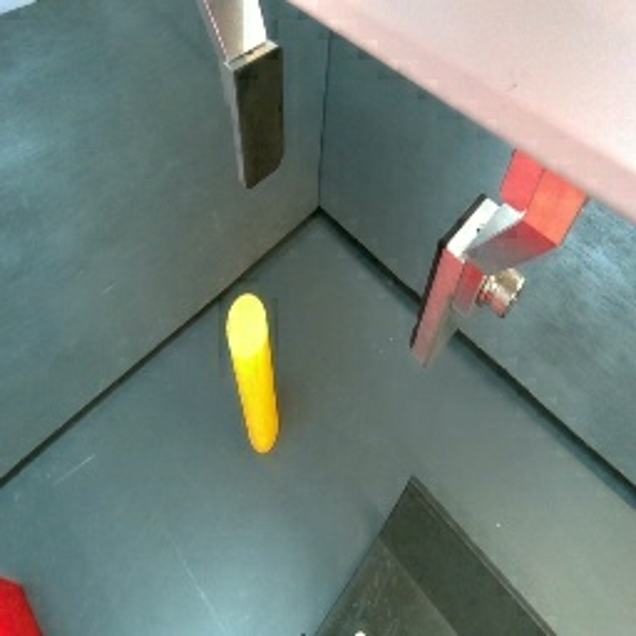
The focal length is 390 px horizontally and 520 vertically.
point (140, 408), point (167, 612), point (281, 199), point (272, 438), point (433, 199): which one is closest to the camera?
point (167, 612)

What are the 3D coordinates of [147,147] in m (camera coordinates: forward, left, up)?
(0.319, 0.134, 0.107)

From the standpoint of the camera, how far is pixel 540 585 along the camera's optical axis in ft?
0.830

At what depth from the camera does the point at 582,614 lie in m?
0.245

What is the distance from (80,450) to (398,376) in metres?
0.254

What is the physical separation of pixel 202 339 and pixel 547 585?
0.291 metres

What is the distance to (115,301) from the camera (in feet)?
1.025

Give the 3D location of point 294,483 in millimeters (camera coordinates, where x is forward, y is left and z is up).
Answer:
(284, 12, -89)

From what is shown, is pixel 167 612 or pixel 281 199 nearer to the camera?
pixel 167 612

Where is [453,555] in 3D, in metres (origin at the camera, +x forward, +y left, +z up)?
(0.234, -0.086, -0.107)

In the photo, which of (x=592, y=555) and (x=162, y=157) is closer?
(x=592, y=555)

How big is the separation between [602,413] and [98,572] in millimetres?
364

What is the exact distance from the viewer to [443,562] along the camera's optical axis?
0.778ft

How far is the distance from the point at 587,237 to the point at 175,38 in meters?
0.345

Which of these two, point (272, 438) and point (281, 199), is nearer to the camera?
point (272, 438)

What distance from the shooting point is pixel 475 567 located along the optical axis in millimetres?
227

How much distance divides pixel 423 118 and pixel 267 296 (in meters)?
0.184

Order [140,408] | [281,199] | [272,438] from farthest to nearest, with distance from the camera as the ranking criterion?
[281,199]
[140,408]
[272,438]

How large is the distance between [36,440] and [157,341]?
0.334 feet

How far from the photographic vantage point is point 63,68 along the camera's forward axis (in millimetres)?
282

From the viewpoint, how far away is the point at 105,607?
24.6 centimetres

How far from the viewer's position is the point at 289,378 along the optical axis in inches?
12.75

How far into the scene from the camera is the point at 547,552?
0.859 ft
